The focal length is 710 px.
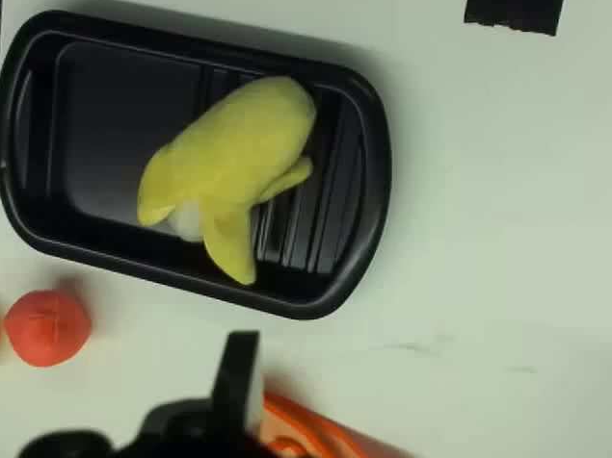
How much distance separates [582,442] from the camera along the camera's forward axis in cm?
43.0

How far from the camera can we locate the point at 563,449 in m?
0.43

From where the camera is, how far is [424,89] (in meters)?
0.41

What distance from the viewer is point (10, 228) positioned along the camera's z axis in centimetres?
50.3

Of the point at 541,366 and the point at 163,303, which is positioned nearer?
the point at 541,366

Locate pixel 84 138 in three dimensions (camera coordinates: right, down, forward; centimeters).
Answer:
(-14.6, -6.0, 47.0)

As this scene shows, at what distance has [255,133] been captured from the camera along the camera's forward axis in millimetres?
376

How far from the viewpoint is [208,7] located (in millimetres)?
432

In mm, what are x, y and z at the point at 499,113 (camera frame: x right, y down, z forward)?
(109, -65, 402)

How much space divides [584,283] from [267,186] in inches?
7.58

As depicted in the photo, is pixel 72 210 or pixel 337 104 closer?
pixel 337 104

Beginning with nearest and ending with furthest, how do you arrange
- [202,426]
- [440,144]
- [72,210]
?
[202,426] → [440,144] → [72,210]

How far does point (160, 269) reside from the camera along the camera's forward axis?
450mm

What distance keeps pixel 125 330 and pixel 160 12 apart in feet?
0.71

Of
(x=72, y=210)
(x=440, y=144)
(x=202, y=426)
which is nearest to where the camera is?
(x=202, y=426)

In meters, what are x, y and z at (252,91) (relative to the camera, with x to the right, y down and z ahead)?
(-0.028, -0.073, 0.383)

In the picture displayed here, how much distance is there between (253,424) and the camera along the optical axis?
0.451 feet

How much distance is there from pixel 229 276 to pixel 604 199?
22.6cm

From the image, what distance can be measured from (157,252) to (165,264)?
0.01 meters

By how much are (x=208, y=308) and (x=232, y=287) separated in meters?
0.05

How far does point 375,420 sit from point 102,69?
0.29m

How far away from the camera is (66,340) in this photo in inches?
18.38

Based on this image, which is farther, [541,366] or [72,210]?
[72,210]
